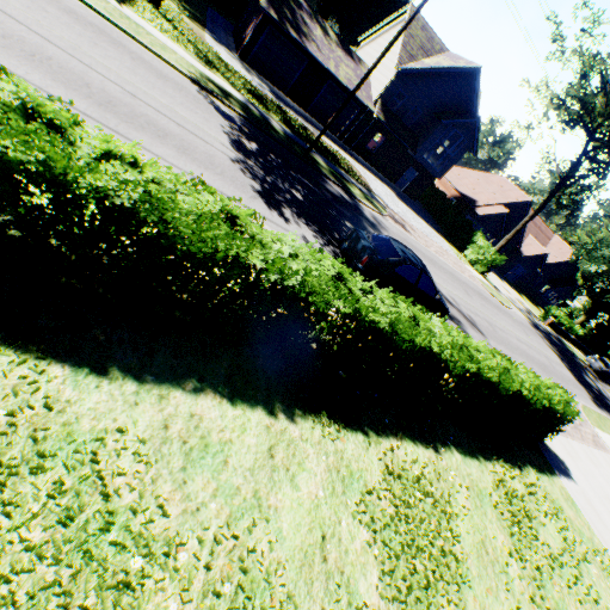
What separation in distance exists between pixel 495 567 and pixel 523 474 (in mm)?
4109

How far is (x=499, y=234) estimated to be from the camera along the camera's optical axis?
40.1 metres

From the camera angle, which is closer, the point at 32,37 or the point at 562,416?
the point at 32,37

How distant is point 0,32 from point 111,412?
907 centimetres

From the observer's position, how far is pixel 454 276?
23.3m

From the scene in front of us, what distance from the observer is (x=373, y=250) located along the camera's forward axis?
1113 cm

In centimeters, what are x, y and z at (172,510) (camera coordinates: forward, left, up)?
(423, 136, -211)

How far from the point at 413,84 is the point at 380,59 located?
1578 cm

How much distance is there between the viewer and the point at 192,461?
4715 mm

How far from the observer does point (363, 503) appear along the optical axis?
5962mm

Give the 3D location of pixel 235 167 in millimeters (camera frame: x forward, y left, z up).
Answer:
(11809, 2114, 4309)

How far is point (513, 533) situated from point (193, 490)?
7.16 metres

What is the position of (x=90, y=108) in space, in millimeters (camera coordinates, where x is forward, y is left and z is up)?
(8598, 4744, 4414)

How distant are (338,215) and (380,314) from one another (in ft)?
32.5

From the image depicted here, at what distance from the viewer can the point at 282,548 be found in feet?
15.4

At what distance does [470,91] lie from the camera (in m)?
30.0

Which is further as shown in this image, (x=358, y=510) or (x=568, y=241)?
(x=568, y=241)

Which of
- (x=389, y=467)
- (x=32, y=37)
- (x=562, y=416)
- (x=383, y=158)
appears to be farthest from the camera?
(x=383, y=158)

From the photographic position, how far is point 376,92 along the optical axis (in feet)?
96.6

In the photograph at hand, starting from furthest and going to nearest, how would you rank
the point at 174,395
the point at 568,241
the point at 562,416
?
the point at 568,241 → the point at 562,416 → the point at 174,395

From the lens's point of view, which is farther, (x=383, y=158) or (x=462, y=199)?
(x=462, y=199)

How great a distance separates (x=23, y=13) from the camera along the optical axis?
9.53 metres

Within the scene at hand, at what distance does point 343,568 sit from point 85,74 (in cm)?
1167
